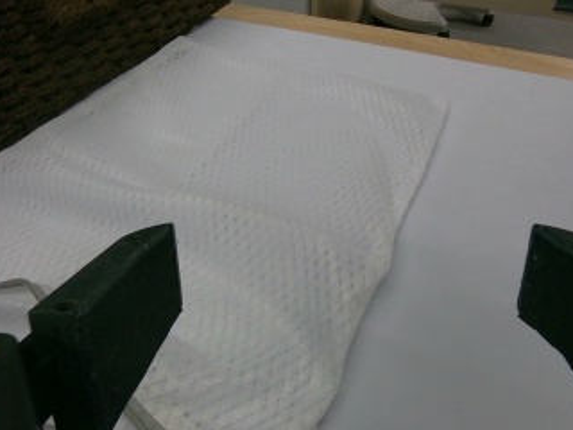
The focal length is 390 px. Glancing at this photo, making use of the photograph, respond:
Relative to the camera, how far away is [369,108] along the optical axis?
1.016ft

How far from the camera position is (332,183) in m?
0.257

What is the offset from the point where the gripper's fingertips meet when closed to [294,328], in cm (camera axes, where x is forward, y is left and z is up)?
(8.0, 1.3, -4.9)

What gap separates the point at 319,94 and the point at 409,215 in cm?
14.9

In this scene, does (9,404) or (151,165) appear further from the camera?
(151,165)

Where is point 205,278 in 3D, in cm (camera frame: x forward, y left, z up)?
(21.4, 4.3, -3.4)

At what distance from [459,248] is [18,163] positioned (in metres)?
0.302

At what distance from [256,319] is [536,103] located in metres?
0.291

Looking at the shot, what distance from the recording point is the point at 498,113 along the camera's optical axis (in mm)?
303

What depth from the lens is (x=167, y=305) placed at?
0.090 metres

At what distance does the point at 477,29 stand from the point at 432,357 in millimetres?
1943

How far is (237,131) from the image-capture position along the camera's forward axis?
30.3 centimetres

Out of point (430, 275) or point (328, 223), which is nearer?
point (430, 275)

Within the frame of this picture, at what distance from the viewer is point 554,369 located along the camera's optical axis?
0.167m

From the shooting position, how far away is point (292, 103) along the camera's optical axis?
32.5 cm

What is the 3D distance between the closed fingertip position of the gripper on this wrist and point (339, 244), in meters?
0.102

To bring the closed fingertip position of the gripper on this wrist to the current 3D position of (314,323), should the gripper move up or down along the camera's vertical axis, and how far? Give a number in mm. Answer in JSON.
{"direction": "down", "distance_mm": 46}

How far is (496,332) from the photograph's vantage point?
0.182 meters

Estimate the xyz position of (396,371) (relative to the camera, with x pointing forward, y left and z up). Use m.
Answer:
(0.174, -0.050, -0.071)

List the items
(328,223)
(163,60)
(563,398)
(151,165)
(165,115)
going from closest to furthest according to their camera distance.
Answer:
1. (563,398)
2. (328,223)
3. (151,165)
4. (165,115)
5. (163,60)

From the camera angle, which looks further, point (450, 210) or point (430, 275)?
point (450, 210)

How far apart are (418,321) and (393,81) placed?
233 millimetres

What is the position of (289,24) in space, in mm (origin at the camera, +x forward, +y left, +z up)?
(470, -4, 231)

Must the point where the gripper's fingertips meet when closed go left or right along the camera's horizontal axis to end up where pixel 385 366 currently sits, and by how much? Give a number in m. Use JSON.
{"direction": "right", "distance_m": 0.029}

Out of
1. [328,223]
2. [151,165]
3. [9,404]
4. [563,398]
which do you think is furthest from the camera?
[151,165]

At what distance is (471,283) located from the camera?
20.1 centimetres

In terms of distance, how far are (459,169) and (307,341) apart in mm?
162
